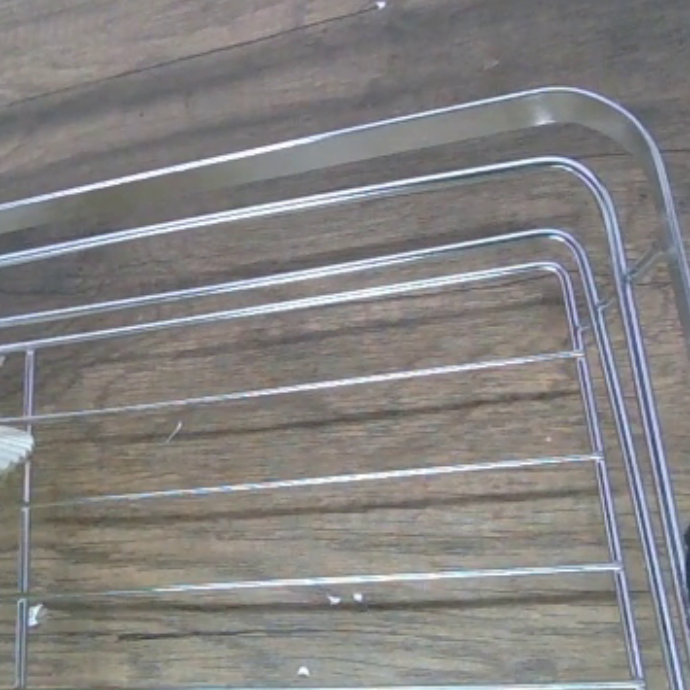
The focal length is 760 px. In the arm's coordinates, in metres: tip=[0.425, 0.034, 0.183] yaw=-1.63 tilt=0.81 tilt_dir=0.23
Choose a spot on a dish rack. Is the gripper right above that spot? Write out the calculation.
Dish rack: at (345, 483)
Spot straight below the gripper: (477, 528)
Error right in the picture ≈ -0.044 m
Error up in the picture ≈ 0.015 m
Picture right, in the arm's axes = (cos(yaw), sin(yaw)) = (cos(-1.63), sin(-1.63)) = (-0.059, -0.998)
Picture up, in the arm's axes = (-sin(yaw), cos(yaw)) = (0.998, -0.059)
Move = error right × picture right + error up × picture up = -0.044 × (-0.059, -0.998) + 0.015 × (0.998, -0.059) = (0.018, 0.043) m
Goal = tip + move = (0.425, 0.034) + (0.018, 0.043) = (0.443, 0.077) m
Distance to move = √(0.018² + 0.043²) = 0.047 m
Lined up (within 0.02 m)? 0.047 ≥ 0.02, so no
